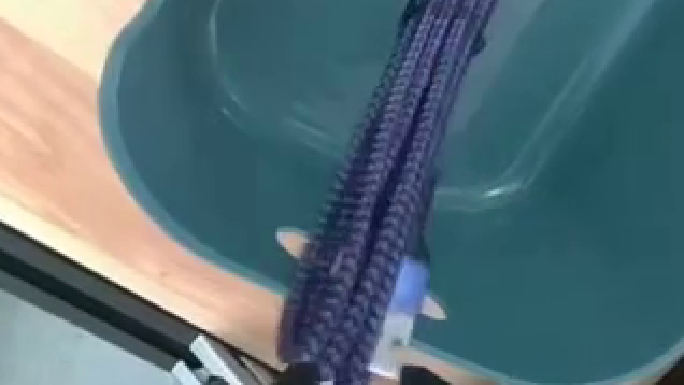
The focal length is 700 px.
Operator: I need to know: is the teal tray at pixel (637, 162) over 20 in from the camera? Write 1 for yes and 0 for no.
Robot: 0
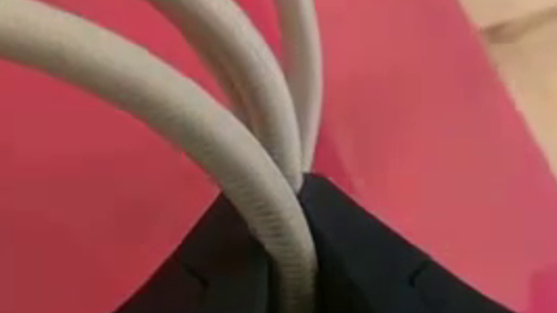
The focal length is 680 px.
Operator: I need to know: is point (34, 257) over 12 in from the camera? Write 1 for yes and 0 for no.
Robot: 0
